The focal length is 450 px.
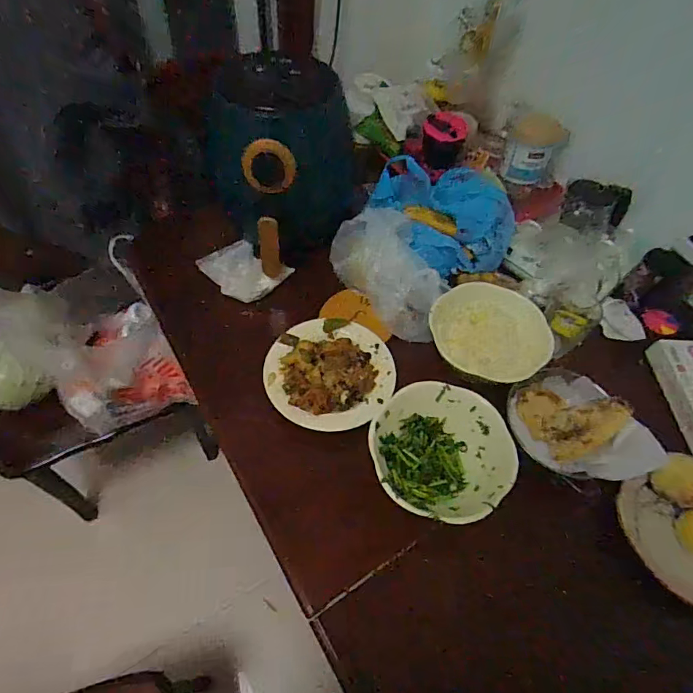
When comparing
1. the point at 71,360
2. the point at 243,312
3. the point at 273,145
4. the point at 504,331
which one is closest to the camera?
the point at 273,145

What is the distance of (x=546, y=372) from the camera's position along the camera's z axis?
75.5 centimetres

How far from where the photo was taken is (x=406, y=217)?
80.5 centimetres

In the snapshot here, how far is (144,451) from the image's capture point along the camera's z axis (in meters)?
1.374

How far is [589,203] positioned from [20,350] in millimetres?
1226

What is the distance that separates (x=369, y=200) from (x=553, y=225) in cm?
38.1

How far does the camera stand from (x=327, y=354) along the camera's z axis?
757mm

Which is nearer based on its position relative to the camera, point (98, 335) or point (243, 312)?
point (243, 312)

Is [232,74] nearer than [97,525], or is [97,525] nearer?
[232,74]

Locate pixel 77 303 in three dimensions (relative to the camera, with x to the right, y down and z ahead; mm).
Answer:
(-609, -98, 1025)

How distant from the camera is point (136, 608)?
129.0cm

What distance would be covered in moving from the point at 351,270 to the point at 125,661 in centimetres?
124.7

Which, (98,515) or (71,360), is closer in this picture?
(71,360)

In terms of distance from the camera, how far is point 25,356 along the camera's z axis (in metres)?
0.995

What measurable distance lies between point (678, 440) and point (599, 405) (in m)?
0.187

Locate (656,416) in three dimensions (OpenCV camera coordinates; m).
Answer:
(0.542, 0.123, 0.790)

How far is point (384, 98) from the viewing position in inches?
44.10

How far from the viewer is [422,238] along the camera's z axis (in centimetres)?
85.8

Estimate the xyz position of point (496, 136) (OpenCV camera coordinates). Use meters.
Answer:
(0.344, -0.484, 1.040)

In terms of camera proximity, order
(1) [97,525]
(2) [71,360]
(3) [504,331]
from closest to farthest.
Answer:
1. (3) [504,331]
2. (2) [71,360]
3. (1) [97,525]

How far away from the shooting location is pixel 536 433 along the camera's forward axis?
71.6cm

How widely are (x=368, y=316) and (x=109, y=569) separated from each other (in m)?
1.126

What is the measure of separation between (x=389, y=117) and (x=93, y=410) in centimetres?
97.9
